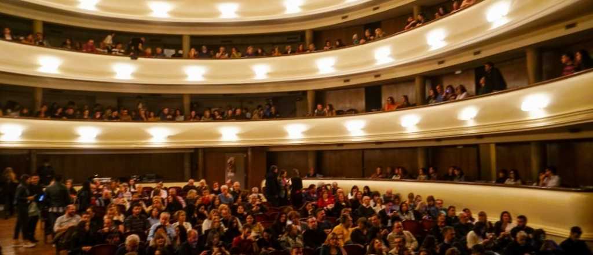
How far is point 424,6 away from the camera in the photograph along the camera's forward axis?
18.3m

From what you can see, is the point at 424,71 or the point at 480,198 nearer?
the point at 480,198

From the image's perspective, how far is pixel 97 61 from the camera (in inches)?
754

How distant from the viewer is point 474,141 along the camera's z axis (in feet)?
49.4

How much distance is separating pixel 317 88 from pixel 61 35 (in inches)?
436

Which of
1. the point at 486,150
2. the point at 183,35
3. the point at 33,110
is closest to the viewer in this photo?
the point at 486,150

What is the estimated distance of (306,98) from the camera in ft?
73.3

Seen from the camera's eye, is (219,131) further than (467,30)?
Yes

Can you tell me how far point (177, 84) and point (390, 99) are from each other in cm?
909

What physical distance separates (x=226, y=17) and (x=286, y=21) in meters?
2.75

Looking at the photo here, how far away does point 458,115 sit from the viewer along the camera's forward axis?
1443 centimetres

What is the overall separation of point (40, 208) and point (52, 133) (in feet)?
21.3

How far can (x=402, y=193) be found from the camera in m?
16.2

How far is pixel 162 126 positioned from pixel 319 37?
805cm

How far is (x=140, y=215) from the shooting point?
9750 mm

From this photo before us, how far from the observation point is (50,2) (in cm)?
1856

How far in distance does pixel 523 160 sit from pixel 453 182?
6.96 ft

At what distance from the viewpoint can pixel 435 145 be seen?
54.7ft

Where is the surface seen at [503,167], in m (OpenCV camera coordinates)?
(6.37, 1.22, 14.85)

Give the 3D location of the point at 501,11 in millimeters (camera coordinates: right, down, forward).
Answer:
(5577, -3163, 13156)

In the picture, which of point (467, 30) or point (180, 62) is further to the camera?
point (180, 62)

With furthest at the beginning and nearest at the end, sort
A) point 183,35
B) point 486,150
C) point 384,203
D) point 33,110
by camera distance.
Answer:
point 183,35 > point 33,110 > point 486,150 > point 384,203

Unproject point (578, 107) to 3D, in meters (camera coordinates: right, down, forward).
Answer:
(5.94, -0.42, 10.16)
